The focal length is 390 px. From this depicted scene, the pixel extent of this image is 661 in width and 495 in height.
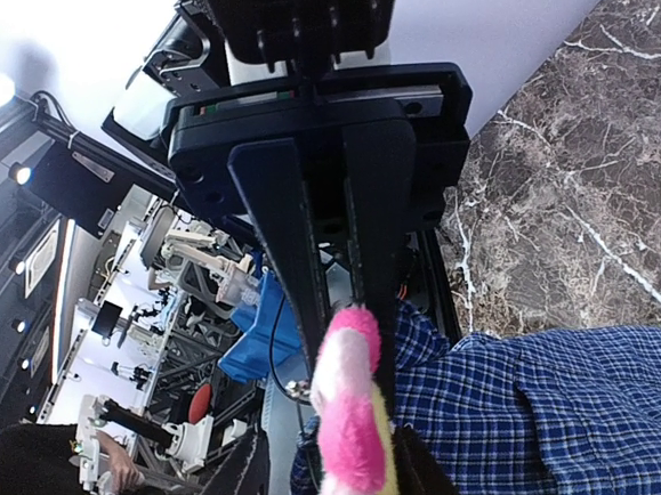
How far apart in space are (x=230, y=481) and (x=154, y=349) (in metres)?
3.568

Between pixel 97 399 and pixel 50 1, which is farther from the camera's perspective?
pixel 97 399

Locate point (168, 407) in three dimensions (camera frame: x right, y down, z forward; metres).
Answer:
(-1.640, 1.625, 3.507)

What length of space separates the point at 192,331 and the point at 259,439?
367.2cm

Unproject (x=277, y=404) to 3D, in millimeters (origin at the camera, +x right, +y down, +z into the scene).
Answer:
(-105, 315, 738)

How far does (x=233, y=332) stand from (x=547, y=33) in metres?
3.203

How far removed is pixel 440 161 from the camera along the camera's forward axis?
0.132 m

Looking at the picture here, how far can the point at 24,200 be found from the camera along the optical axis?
141.20 inches

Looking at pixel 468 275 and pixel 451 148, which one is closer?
pixel 451 148

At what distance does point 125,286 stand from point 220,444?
3.348 metres

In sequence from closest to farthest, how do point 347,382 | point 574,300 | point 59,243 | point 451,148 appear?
1. point 347,382
2. point 451,148
3. point 574,300
4. point 59,243

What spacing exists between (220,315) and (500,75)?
115.23 inches

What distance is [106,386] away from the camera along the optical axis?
3.166 metres

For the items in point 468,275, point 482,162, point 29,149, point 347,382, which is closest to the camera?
point 347,382

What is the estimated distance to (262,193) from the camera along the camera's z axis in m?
0.100

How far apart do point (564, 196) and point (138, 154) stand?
0.479 meters

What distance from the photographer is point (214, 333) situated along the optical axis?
3.312 metres

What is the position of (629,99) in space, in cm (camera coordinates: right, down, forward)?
(33.9, -16.7, 33.1)

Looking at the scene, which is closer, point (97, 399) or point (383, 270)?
point (383, 270)

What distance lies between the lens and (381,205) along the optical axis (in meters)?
0.098

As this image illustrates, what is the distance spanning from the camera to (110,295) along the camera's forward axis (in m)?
3.465

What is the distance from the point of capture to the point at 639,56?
0.330 meters

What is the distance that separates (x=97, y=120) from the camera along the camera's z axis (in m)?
0.636
